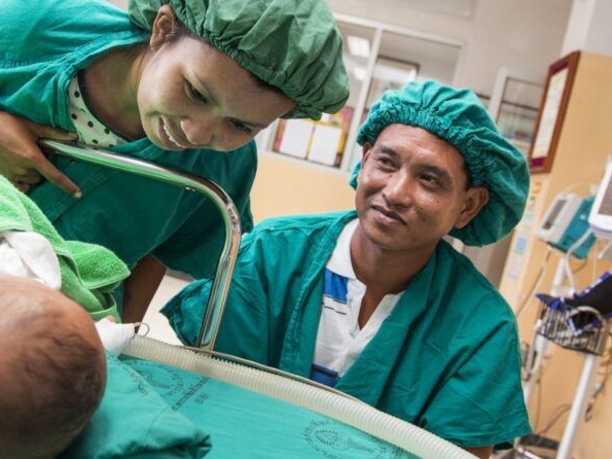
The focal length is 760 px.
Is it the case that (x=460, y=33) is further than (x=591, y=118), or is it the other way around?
(x=460, y=33)

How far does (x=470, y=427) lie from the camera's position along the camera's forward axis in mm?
1556

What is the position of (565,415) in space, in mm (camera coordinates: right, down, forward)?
(1487, 1070, 4694)

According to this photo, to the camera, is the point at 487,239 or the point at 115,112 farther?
the point at 487,239

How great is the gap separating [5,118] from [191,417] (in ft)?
2.24

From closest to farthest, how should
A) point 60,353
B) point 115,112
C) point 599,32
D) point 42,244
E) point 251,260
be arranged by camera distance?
point 60,353, point 42,244, point 115,112, point 251,260, point 599,32

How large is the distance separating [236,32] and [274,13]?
0.22 feet

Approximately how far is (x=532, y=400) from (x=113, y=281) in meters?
4.08

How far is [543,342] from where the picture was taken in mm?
3978

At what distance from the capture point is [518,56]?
24.2 ft

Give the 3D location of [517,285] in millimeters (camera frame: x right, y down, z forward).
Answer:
(1323, 347, 5019)

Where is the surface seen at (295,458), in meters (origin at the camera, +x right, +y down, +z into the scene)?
(-0.02, 0.33, 1.12)

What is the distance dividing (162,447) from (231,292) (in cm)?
83

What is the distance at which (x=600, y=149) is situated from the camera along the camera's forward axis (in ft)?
15.7

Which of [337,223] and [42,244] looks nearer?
[42,244]

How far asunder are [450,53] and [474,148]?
6573 mm

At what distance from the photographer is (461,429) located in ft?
5.09

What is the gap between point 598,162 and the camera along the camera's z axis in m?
4.81

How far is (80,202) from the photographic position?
1.56 m

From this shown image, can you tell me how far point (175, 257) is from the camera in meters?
1.79

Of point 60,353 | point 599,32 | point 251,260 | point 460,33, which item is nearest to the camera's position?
point 60,353

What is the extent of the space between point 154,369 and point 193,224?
52cm

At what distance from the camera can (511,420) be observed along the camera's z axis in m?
1.60
